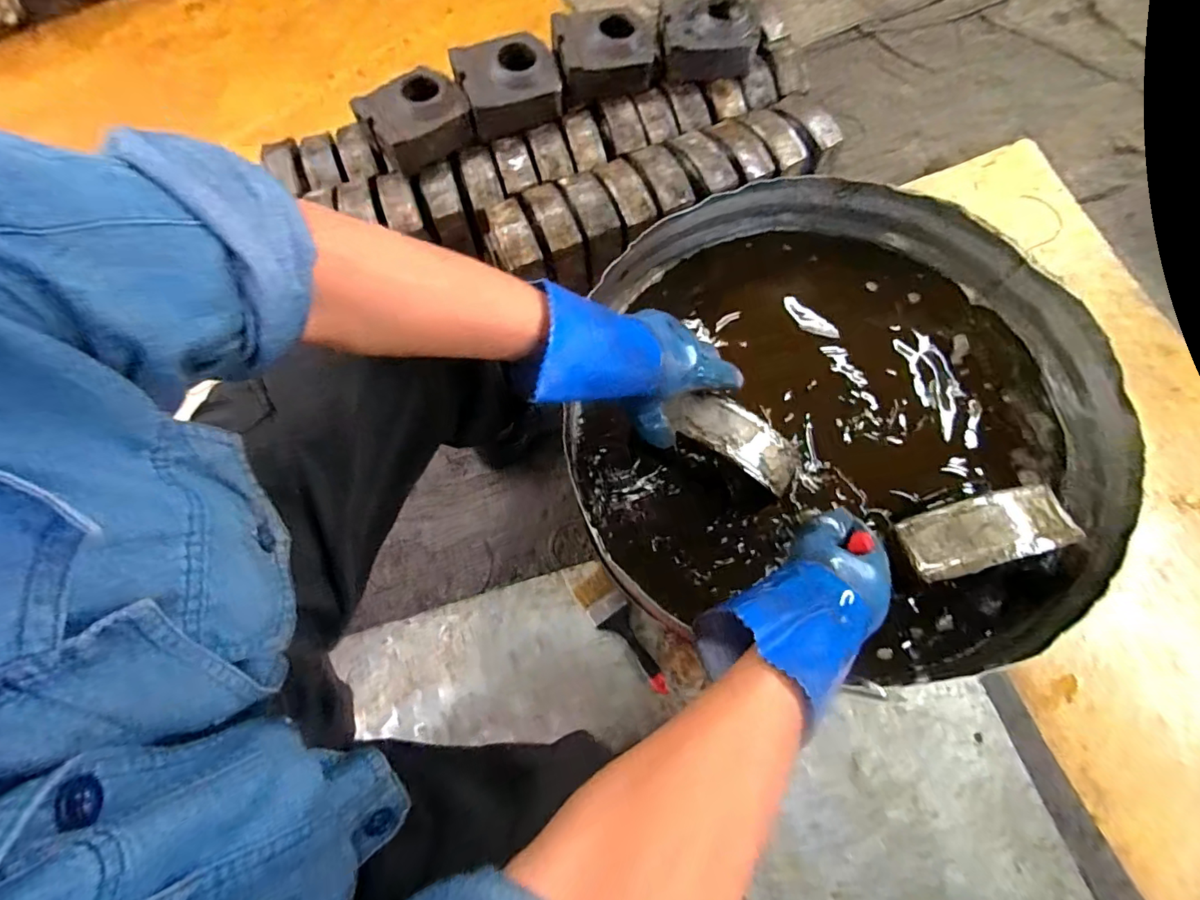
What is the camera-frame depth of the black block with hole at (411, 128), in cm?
97.7
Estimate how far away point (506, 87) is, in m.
0.949
